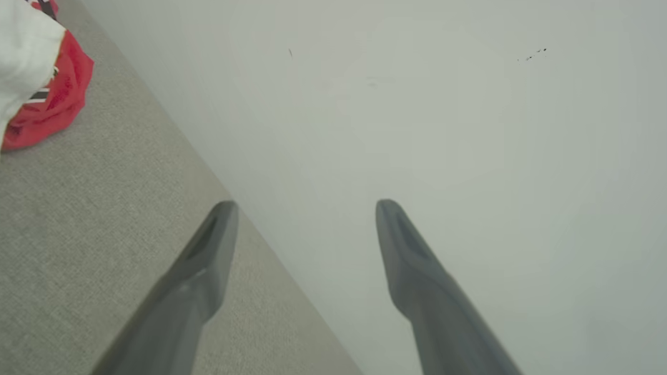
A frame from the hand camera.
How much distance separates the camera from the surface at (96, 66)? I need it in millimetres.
327mm
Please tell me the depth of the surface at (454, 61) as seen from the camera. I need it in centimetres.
58.4cm
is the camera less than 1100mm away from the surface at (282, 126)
yes
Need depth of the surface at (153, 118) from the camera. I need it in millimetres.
377mm
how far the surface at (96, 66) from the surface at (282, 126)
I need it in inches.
12.4in
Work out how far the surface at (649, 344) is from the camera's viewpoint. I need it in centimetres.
86.2cm
